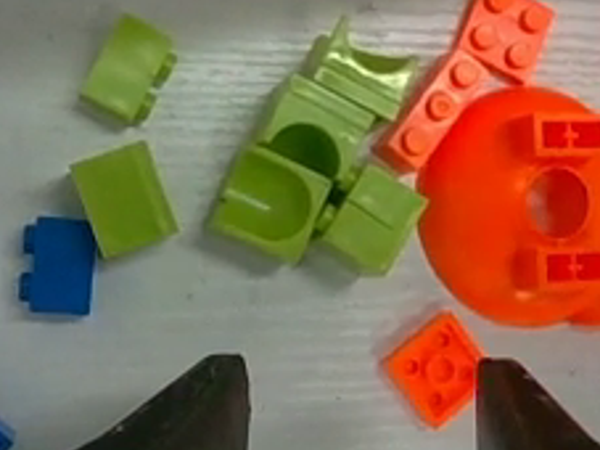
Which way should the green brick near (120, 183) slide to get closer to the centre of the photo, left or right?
right
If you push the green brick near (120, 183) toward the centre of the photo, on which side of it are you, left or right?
left
